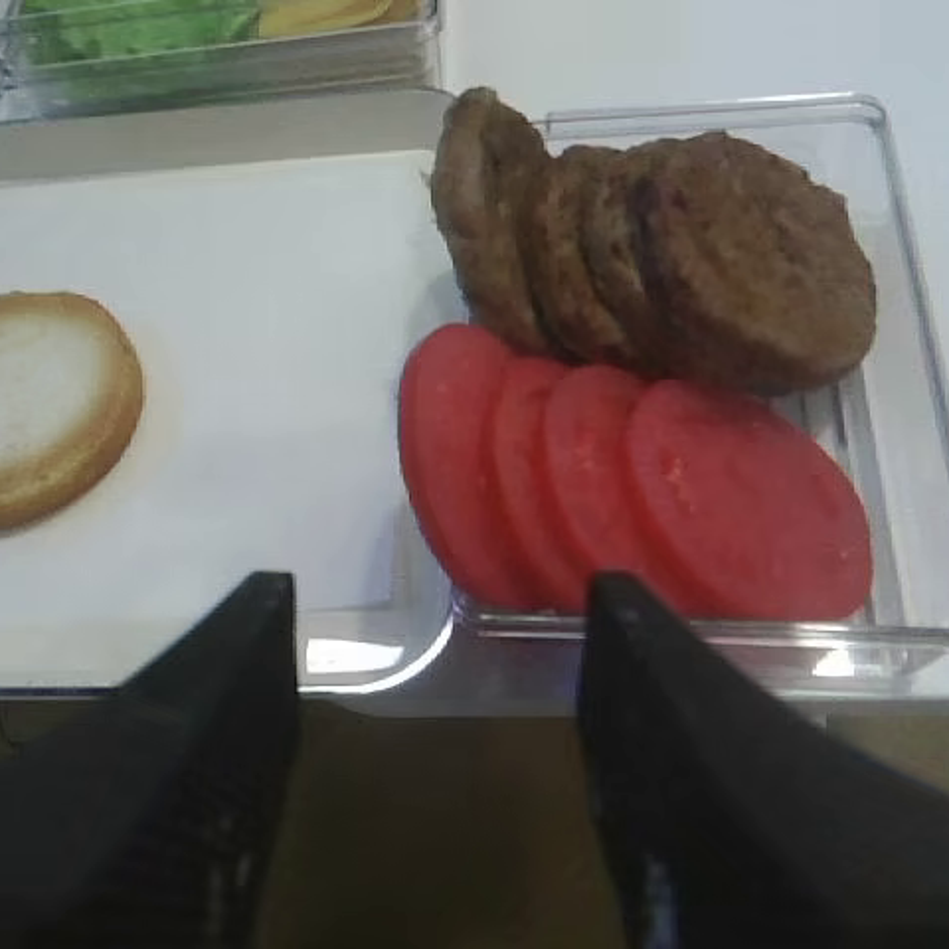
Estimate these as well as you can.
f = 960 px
> teleop check: sideways distance from claw to the slice at (760, 518) in inches?
3.6 inches to the right.
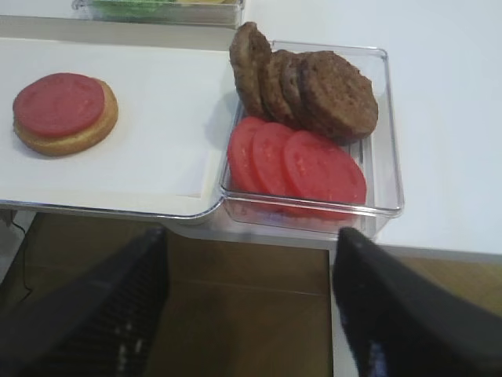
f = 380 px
> teleop check: sideways distance from claw to the slice at (245, 178) in inches?
0.2 inches to the left.
